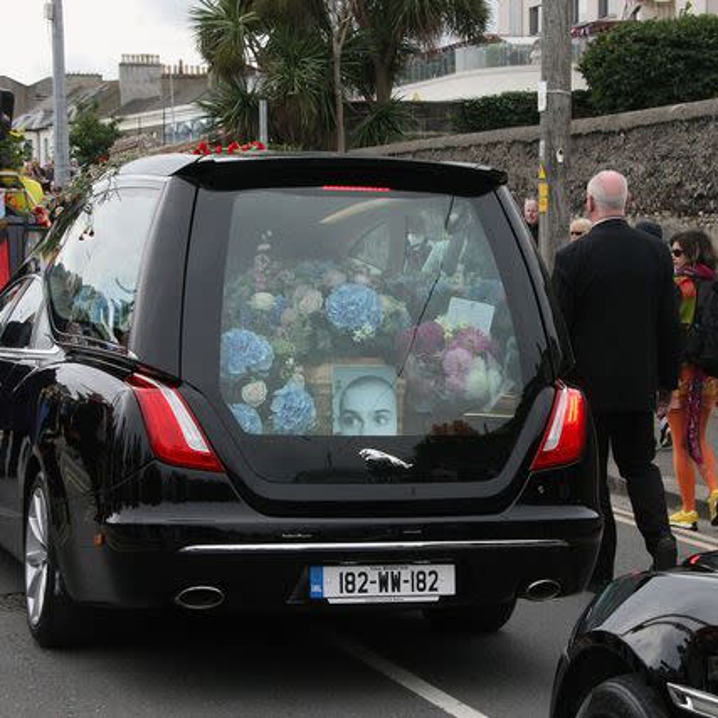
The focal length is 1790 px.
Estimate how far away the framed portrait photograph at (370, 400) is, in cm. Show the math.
Edge pixels: (365, 365), (365, 436)
Real size: about 25.2 cm
Size in the image = 436 - 365 = 71 px
Depth = focal length * real size / size in the image = 1790 * 25.2 / 71 = 635.3 cm
